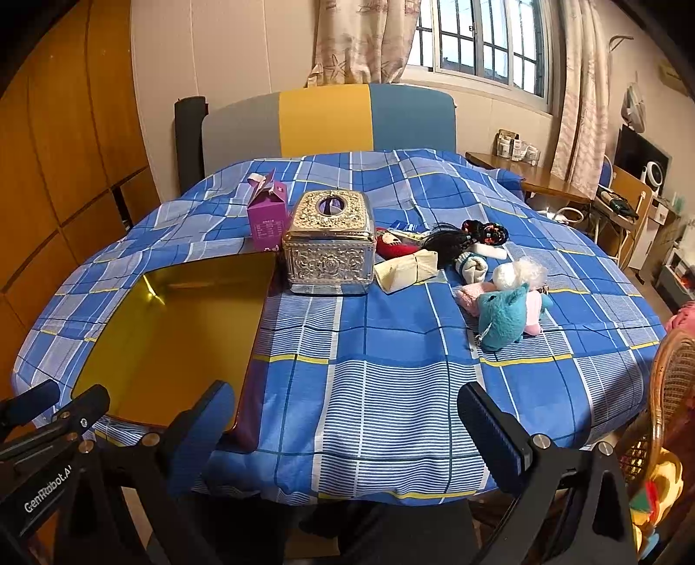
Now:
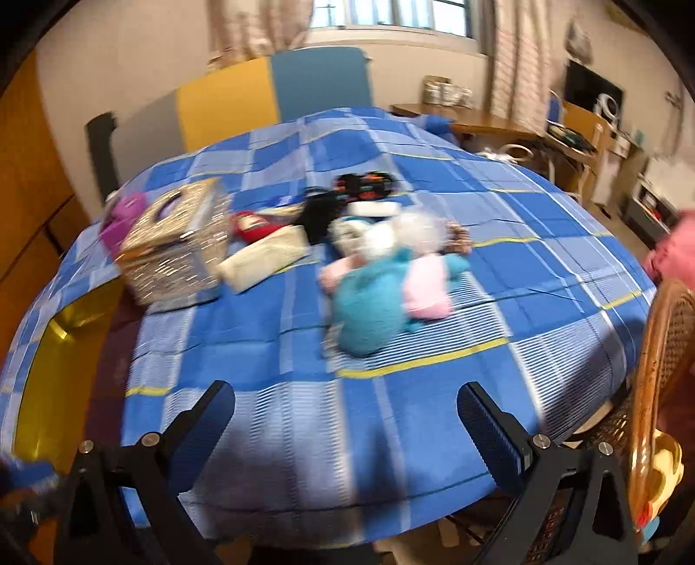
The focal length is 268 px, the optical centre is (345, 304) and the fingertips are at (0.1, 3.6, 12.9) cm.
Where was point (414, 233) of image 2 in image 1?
[530, 275]
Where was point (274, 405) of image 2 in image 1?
[437, 377]
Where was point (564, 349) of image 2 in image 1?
[605, 368]
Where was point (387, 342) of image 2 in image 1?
[505, 345]
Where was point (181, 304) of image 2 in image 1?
[329, 291]
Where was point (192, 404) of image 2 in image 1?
[365, 372]
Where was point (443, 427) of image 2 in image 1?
[540, 402]
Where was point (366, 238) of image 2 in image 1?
[501, 272]
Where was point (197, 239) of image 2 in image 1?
[368, 240]
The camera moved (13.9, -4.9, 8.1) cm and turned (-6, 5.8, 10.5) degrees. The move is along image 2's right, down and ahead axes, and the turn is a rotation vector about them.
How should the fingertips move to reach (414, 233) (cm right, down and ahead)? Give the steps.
Match in image 1: (530, 275)
Lens distortion: too large to triangulate
Depth ~ 22.5 cm
Right of the camera ~ 6.1 cm
Down from the camera ~ -6.2 cm
From the fingertips = (right, down, depth) - fingertips = (6.1, -6.2, 22.5) - (0.1, 3.6, 12.9) = (6.0, -9.8, 9.6) cm
Between the fingers? no
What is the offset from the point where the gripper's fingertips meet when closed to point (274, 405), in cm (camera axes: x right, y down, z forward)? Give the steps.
Match in image 1: (437, 377)
Lens distortion: too large to triangulate
Depth ~ 20.0 cm
Right of the camera ~ -5.7 cm
Down from the camera ~ 8.2 cm
From the fingertips = (right, down, depth) - fingertips = (-5.7, 8.2, 20.0) - (0.1, 3.6, 12.9) = (-5.8, 4.6, 7.1) cm
Between the fingers? no
